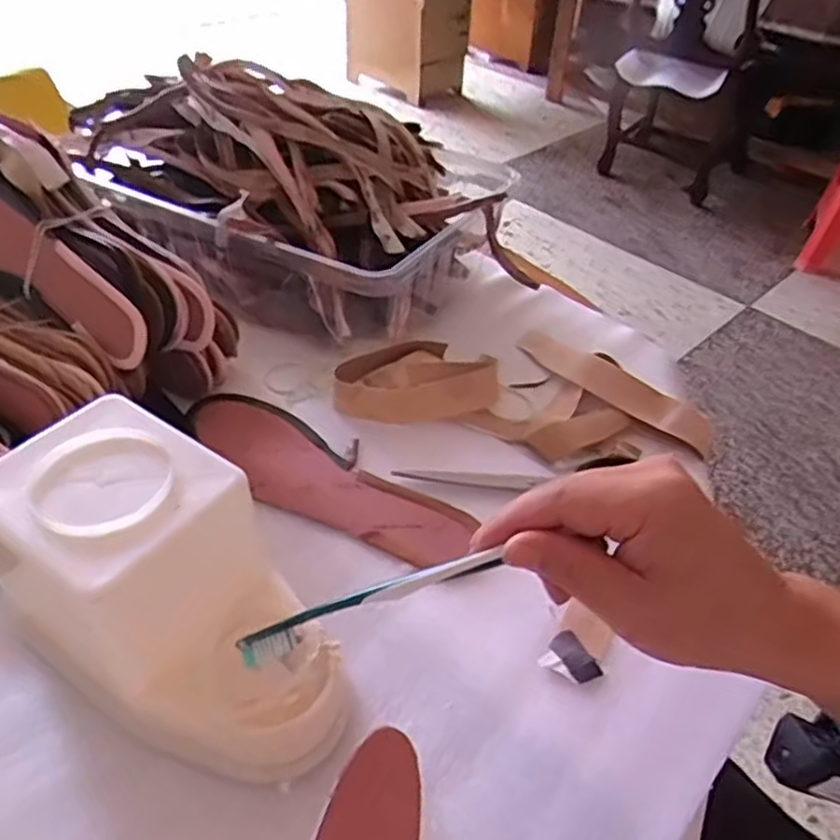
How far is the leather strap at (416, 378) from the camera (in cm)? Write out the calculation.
Edge pixels: (333, 382), (499, 382)
True size ≈ 13.4 cm
Size in pixels = 499 − 333 = 166 px
Focal length ≈ 720 px
Distance = focal length × true size ÷ size in pixels = 720 × 13.4 ÷ 166 = 58.1 cm
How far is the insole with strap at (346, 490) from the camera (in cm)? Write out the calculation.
Edge pixels: (190, 406), (458, 557)
True size ≈ 22.0 cm
Size in pixels = √((458 − 190)² + (557 − 406)²) = 308 px
Distance = focal length × true size ÷ size in pixels = 720 × 22.0 ÷ 308 = 51.4 cm
